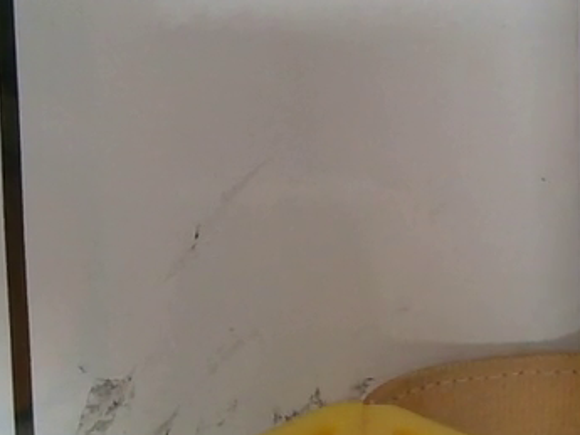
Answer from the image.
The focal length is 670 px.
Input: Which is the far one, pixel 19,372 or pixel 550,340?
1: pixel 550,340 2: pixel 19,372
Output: 2: pixel 19,372
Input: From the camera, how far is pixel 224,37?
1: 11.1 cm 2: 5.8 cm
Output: 1: 11.1 cm
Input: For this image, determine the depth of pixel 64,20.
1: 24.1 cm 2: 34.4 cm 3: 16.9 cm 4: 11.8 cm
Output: 4: 11.8 cm
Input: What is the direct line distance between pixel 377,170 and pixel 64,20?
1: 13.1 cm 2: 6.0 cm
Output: 2: 6.0 cm
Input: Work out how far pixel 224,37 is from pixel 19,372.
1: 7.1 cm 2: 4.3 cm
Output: 1: 7.1 cm
